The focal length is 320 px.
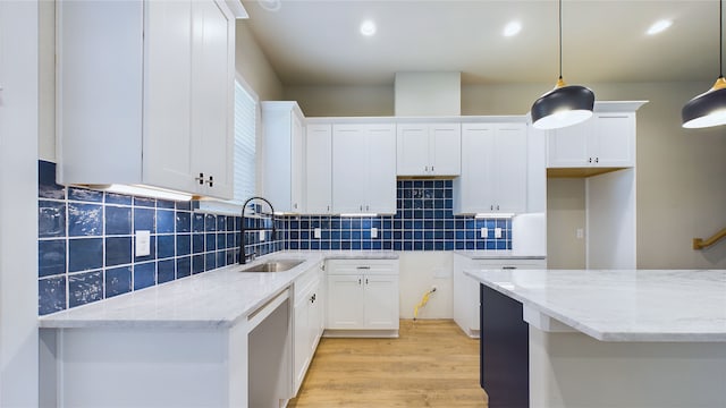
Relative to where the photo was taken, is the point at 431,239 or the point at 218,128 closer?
the point at 218,128

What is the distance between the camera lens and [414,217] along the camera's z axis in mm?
3939

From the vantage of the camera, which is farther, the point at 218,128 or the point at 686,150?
the point at 686,150

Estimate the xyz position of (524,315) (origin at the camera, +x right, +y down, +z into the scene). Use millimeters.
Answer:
(707, 489, 1379)

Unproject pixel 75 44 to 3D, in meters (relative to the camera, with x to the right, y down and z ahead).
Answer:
(-1.03, -0.57, 1.13)

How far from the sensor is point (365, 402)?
2.15 meters

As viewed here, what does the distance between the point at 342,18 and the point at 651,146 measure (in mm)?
4158

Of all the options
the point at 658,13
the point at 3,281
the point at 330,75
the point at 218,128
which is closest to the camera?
the point at 3,281

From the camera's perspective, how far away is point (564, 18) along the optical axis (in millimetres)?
2779

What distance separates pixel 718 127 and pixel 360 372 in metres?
5.20

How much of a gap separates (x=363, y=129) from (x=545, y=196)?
2095 mm

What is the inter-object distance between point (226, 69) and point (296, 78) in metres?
2.30

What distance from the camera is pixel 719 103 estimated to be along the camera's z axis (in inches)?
64.2

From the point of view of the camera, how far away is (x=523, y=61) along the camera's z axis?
3.48 metres

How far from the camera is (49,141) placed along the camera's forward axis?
1104 millimetres

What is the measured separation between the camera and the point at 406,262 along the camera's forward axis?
392 cm

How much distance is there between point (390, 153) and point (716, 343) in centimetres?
282

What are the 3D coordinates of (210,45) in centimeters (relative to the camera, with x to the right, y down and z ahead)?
(-76, -79, 157)

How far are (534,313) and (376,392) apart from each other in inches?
57.8

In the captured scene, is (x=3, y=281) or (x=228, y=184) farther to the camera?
(x=228, y=184)

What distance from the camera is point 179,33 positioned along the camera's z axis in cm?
132

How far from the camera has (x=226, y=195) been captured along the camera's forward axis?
1.74 m

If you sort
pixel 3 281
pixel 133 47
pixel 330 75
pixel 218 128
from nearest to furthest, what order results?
pixel 3 281 < pixel 133 47 < pixel 218 128 < pixel 330 75
